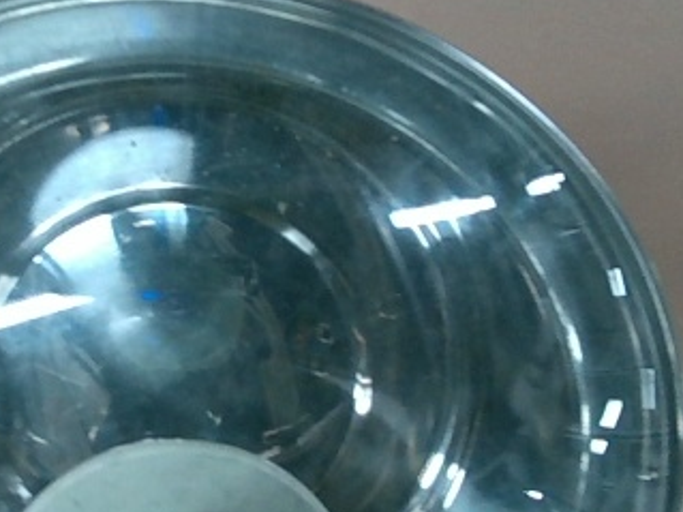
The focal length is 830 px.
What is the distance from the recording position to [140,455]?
0.494ft

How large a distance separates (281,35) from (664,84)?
7.86 inches

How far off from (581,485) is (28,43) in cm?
15.9

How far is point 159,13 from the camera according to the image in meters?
0.17

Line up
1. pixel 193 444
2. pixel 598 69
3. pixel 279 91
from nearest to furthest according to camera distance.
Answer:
pixel 193 444
pixel 279 91
pixel 598 69

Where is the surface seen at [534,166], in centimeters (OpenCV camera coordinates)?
(4.0, -1.9, 18.8)

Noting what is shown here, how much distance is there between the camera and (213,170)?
0.679 feet

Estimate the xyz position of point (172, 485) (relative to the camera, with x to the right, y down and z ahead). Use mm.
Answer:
(-32, 43, 151)

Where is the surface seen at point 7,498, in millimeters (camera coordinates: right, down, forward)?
(-101, 73, 236)

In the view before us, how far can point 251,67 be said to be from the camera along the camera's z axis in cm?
18.1

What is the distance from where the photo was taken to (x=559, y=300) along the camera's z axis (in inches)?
7.74

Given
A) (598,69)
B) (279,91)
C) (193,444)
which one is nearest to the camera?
(193,444)

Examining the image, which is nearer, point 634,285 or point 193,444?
point 193,444

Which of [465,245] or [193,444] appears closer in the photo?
[193,444]

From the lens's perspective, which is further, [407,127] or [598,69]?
[598,69]

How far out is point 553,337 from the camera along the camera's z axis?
20.0cm

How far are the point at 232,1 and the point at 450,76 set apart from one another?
48 mm

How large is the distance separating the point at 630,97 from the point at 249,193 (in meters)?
0.18

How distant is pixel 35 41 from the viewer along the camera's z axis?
166 mm

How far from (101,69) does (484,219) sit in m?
0.09

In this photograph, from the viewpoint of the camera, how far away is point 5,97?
17.2 cm

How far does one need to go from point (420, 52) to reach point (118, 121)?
70 mm

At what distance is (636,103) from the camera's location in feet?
1.08
